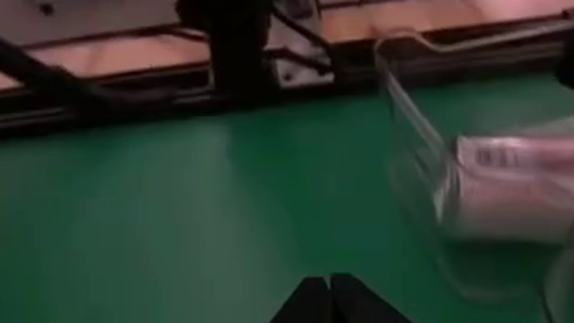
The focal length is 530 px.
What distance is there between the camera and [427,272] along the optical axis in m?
0.341

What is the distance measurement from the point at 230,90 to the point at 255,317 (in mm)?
245

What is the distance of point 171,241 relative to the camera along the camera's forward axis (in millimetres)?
383

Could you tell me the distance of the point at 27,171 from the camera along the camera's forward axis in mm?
468

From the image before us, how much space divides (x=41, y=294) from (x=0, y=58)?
0.212 meters

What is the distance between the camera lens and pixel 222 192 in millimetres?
419

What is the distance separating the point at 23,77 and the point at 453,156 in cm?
36.0

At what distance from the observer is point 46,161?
0.476m

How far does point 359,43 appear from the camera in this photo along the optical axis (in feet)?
1.829

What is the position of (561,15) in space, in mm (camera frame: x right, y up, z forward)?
(282, 149, 574)

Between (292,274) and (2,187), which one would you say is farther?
(2,187)

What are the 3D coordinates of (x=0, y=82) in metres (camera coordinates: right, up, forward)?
(-0.311, 0.085, 0.570)

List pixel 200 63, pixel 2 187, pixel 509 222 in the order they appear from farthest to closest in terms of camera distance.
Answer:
pixel 200 63 > pixel 2 187 > pixel 509 222

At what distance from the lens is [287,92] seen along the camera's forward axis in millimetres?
513

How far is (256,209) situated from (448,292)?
0.489 ft

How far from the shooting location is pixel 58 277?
36.5 centimetres

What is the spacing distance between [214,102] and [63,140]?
0.148 metres

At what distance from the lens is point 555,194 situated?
0.982ft

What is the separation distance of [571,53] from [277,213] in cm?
21.5

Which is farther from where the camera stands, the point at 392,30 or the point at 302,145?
the point at 392,30

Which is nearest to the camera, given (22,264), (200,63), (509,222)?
(509,222)

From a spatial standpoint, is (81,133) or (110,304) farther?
(81,133)

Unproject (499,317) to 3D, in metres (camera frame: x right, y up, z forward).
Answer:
(0.124, -0.092, 0.312)
